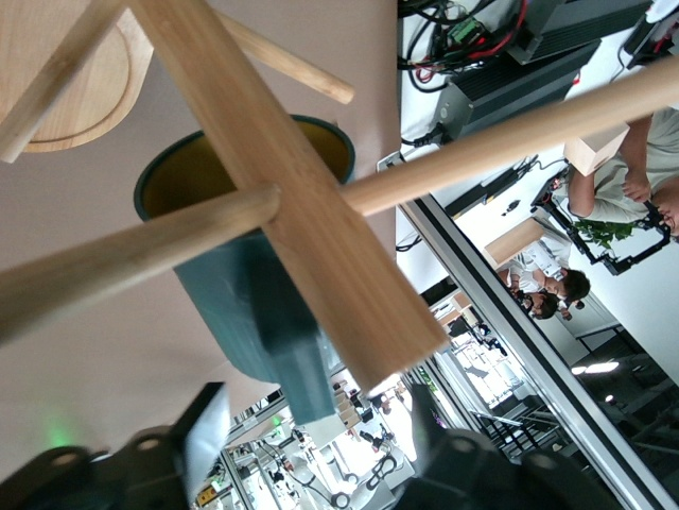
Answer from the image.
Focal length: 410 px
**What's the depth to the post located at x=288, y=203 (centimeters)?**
I'd say 10 cm.

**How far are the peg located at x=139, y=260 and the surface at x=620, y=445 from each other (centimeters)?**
Best guess: 59 cm.

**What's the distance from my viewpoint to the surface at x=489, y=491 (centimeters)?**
I'd estimate 10 cm.

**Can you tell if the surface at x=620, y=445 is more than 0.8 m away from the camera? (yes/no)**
no

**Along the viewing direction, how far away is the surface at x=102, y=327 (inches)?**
It's about 23 in away.

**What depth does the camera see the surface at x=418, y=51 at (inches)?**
Roughly 19 in from the viewpoint.

